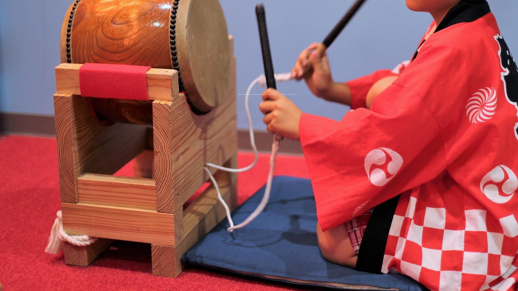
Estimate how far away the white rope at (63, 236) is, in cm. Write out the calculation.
Edge pixels: (56, 212), (94, 241)
Real size: about 10.7 cm
Size in the image = sqrt((94 - 56)^2 + (241 - 212)^2) = 48 px
Focal length: about 540 px
Depth = focal length * real size / size in the image = 540 * 10.7 / 48 = 120.4 cm
